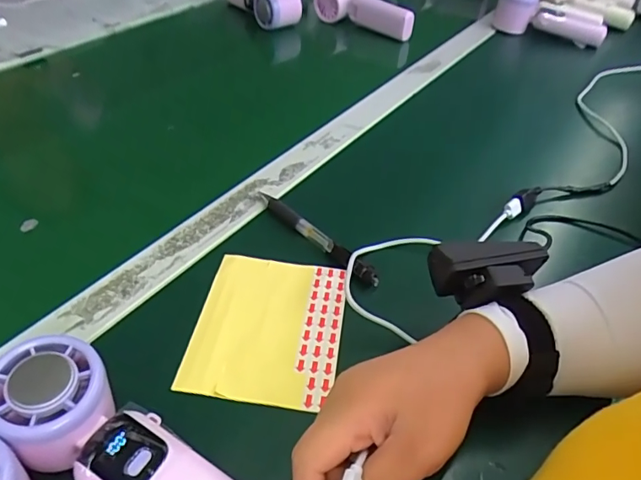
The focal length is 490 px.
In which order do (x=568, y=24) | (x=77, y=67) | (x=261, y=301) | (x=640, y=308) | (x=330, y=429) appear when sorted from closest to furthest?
(x=330, y=429)
(x=640, y=308)
(x=261, y=301)
(x=568, y=24)
(x=77, y=67)

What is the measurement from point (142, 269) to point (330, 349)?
16.0cm

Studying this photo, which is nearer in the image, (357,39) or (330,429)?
(330,429)

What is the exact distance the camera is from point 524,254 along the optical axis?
0.304m

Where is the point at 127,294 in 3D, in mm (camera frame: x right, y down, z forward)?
(-141, 40, 358)

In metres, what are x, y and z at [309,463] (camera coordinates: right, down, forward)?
(-0.005, 0.107, 0.234)

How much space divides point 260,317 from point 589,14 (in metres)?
0.771

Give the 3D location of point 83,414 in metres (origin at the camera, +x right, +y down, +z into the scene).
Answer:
(-0.119, 0.088, 0.244)

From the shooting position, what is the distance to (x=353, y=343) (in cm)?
34.5

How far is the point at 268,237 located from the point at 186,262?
0.233 feet

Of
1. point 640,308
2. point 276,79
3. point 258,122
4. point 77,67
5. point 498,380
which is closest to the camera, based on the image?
point 498,380

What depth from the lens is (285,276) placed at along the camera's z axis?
1.252ft

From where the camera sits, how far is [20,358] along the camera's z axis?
254 mm

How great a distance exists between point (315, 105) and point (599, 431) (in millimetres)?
944

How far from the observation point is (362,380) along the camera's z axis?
0.804 ft

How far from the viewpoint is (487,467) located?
0.931 feet

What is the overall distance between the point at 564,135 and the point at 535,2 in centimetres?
30.9

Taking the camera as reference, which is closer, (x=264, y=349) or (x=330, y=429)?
(x=330, y=429)

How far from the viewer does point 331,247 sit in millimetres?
391

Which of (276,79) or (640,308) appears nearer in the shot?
(640,308)

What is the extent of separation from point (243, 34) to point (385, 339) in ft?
2.366

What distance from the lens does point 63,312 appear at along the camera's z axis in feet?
1.122

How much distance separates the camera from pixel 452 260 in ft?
0.967
